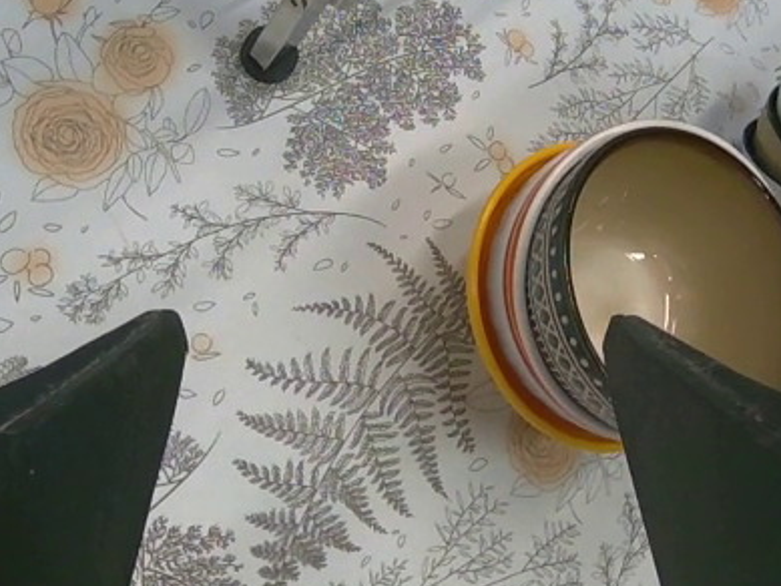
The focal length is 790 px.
Would tapping the floral table cover at [29, 153] from the left move it closer to the middle of the image? yes
If the gripper is at the image centre, which way, left or right, must it move in the image to get away from the floral table cover at [29, 153]? right
